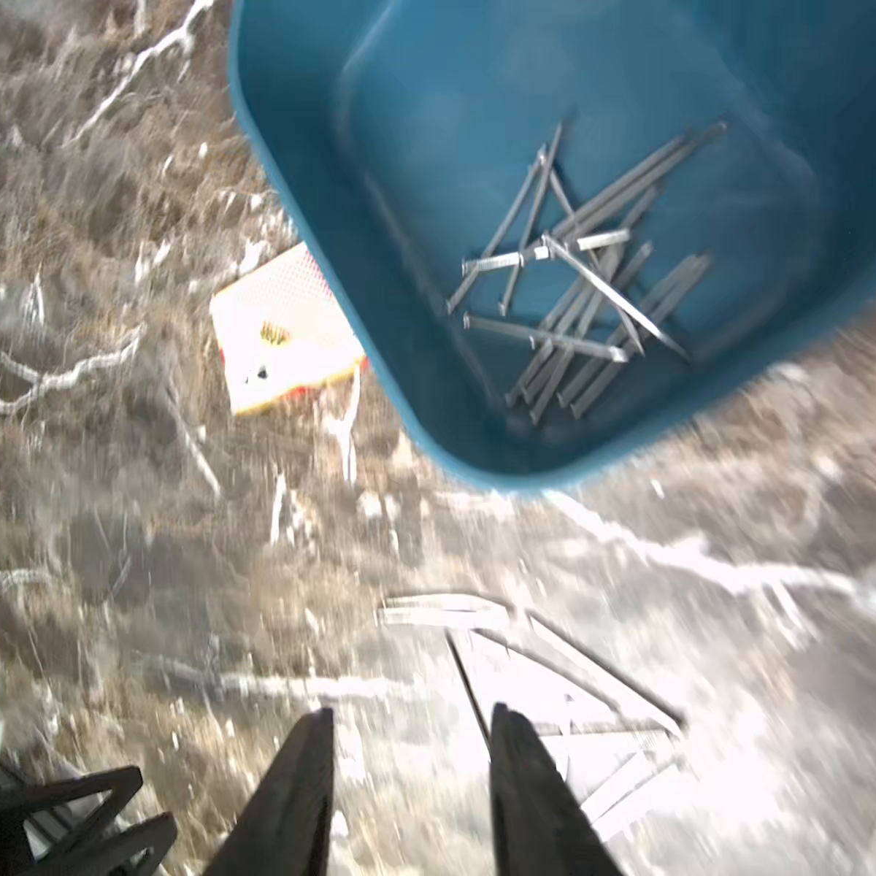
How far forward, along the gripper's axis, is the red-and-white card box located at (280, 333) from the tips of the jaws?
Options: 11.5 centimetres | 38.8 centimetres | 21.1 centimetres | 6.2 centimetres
21.1 centimetres
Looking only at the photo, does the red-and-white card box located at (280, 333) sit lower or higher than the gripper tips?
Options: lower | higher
higher
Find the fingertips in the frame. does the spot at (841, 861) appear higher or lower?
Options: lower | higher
lower
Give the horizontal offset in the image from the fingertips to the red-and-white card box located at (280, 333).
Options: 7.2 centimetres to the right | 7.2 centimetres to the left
7.2 centimetres to the left
